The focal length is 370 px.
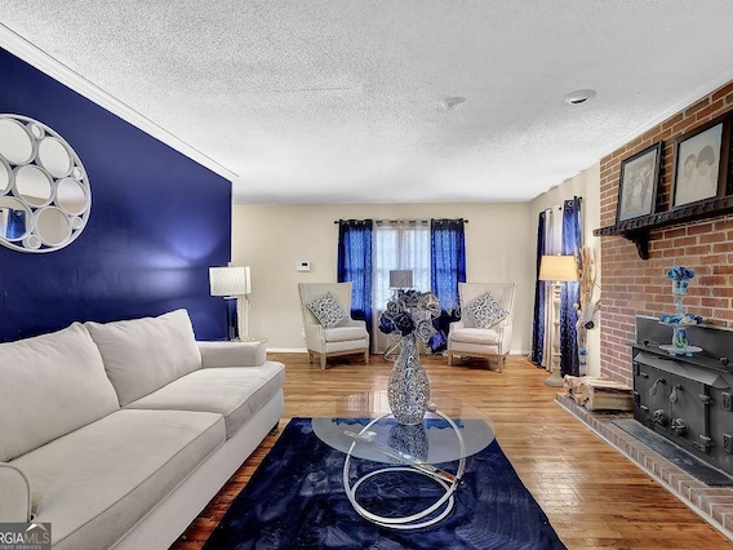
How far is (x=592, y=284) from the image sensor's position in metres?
3.61

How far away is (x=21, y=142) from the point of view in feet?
6.39

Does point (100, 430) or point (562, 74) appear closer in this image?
point (100, 430)

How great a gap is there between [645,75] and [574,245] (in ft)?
7.09

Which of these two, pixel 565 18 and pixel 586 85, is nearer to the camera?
pixel 565 18

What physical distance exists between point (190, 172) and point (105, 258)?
133 cm

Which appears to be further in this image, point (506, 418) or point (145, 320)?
point (506, 418)

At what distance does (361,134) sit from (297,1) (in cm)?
144

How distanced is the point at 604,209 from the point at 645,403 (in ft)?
5.77

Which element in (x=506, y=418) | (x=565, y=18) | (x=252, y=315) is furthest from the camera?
(x=252, y=315)

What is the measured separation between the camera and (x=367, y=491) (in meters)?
2.06

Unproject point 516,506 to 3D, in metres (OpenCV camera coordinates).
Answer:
(0.79, 1.22, 1.90)

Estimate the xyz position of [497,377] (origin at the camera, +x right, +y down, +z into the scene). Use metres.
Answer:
(1.57, 1.22, 4.32)

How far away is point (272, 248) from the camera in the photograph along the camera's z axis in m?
5.92

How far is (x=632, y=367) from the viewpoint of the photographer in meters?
2.72

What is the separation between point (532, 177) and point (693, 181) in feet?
6.55

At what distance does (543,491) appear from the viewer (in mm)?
2040

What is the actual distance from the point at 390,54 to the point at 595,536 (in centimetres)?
256

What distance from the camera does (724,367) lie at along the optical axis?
6.32 ft

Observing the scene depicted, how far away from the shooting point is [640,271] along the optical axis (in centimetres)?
284

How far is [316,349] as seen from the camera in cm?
489

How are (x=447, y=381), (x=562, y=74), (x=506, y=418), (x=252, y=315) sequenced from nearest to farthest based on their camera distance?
1. (x=562, y=74)
2. (x=506, y=418)
3. (x=447, y=381)
4. (x=252, y=315)

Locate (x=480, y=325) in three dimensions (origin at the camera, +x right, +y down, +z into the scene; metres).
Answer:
(1.58, 0.70, 5.01)
